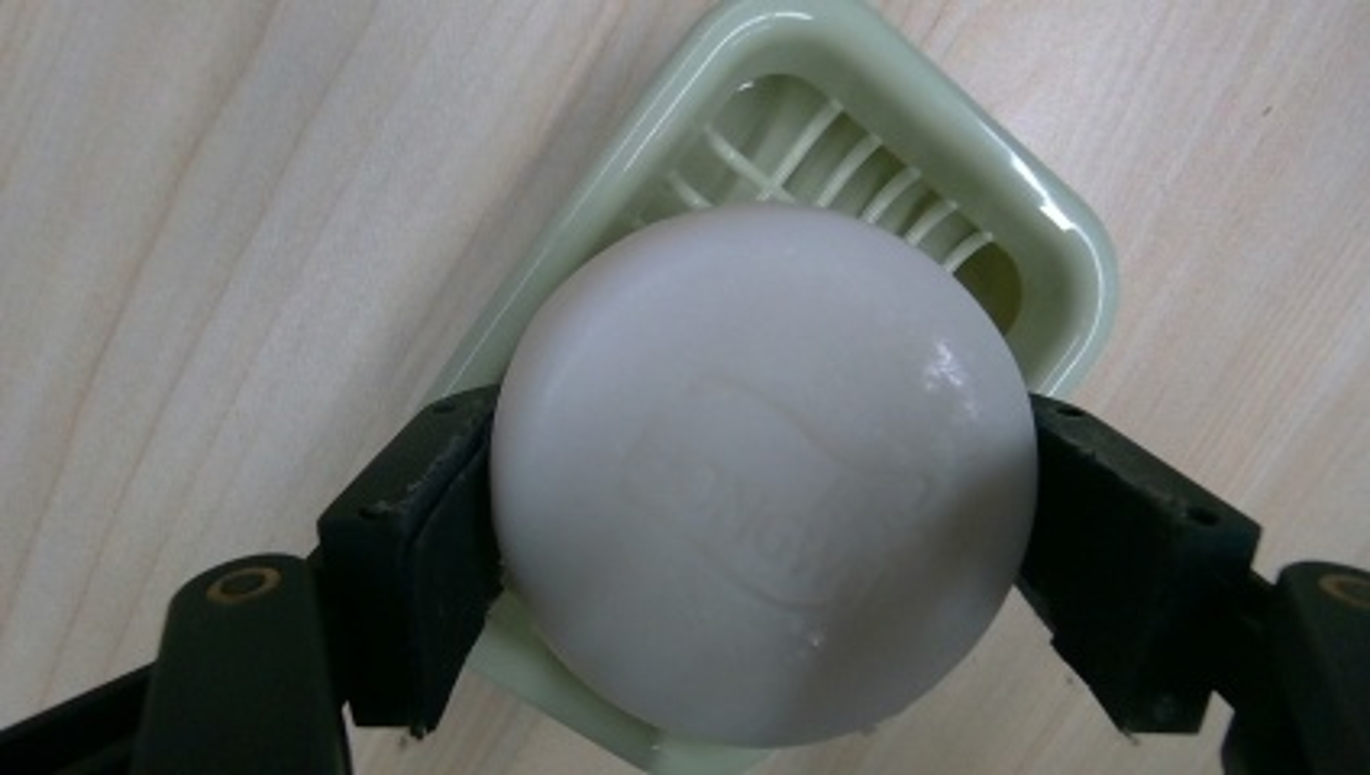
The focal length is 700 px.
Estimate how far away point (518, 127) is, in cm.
13.3
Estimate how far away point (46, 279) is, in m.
0.131
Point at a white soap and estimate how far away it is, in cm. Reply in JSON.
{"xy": [764, 463], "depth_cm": 7.5}
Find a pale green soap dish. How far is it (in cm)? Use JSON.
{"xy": [796, 111], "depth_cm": 12.9}
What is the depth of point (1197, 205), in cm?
14.7
